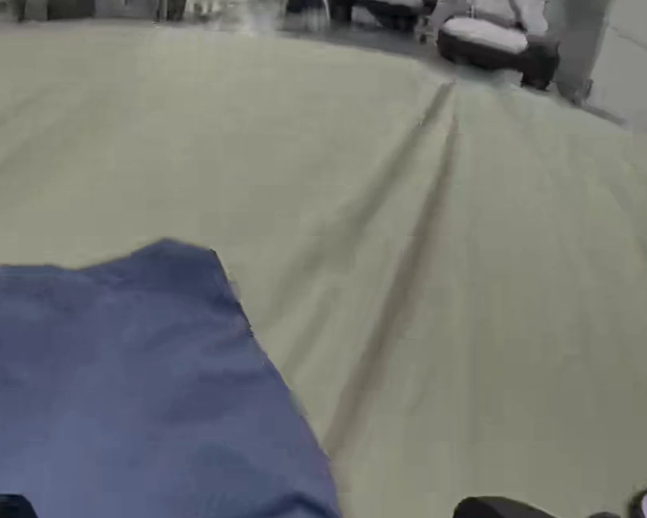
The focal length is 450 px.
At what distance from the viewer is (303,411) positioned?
20.2cm

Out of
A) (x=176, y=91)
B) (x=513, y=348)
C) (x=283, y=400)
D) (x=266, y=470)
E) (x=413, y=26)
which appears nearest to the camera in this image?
(x=266, y=470)

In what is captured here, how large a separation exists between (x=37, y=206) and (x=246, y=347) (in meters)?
0.19

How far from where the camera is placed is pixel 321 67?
0.58m

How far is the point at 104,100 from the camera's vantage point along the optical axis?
417mm

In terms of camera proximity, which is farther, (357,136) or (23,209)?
(357,136)

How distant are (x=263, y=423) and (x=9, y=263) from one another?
0.601 feet

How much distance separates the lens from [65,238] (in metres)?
0.26

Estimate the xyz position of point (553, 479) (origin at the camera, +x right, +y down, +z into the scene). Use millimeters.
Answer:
(121, 107, 197)

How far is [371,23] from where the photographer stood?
3038 millimetres

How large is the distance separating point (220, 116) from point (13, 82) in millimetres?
285

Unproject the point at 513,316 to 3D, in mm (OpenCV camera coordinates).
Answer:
(123, 35, 278)

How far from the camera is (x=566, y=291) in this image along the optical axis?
1.012ft

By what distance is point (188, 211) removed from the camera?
0.978ft

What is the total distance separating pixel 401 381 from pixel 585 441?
4.50 inches

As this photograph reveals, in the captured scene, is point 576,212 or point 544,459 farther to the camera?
point 576,212

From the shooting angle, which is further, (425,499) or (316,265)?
(316,265)

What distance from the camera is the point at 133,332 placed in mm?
210

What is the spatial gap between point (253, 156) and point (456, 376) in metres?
0.23

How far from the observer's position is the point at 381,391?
219 millimetres

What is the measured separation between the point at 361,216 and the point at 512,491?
0.20 m

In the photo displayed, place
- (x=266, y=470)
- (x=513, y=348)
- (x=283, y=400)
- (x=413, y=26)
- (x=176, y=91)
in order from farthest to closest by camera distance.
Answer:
(x=413, y=26)
(x=176, y=91)
(x=513, y=348)
(x=283, y=400)
(x=266, y=470)

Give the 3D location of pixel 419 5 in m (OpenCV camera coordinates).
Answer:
(0.748, -1.829, 2.979)
